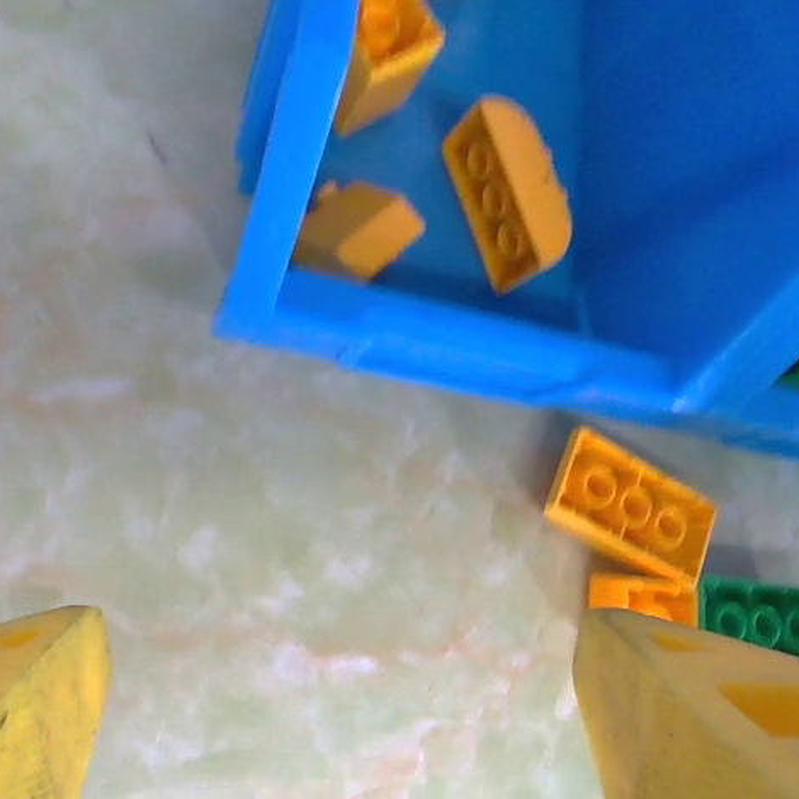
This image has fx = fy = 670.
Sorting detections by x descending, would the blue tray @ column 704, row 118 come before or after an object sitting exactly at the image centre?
before
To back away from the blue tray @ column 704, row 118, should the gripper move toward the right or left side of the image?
left
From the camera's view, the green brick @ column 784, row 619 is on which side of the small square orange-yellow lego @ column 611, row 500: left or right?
right
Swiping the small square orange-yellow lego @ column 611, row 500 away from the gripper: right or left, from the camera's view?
right
